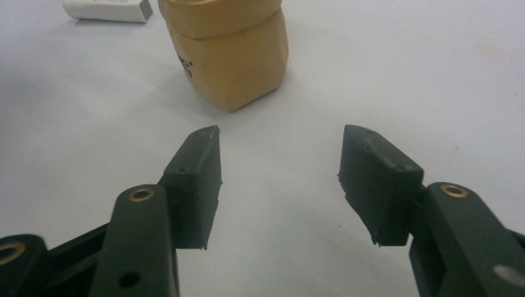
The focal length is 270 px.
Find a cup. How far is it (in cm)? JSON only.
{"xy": [228, 47], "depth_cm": 14.5}
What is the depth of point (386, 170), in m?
0.075
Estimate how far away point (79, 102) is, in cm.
21.4
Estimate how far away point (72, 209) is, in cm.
15.9
